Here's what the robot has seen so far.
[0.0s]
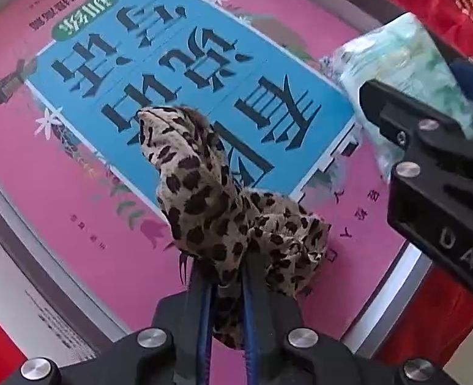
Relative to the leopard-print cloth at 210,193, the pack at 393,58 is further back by 0.064m.
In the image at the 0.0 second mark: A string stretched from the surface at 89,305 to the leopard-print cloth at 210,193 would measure 0.087m.
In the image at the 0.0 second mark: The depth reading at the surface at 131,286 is 0.159m.
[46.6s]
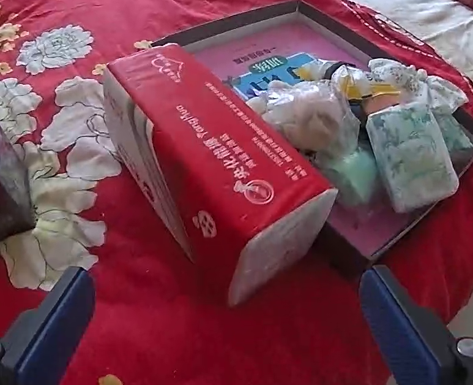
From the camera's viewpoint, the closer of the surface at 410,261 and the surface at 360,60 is the surface at 410,261.
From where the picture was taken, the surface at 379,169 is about 0.270m away.
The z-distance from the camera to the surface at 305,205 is 0.201m.
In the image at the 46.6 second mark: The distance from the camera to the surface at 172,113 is 0.231m.
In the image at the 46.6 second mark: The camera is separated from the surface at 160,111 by 0.231m.
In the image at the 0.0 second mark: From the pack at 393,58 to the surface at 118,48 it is 0.151m.
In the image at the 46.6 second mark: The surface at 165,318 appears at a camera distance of 0.235m.
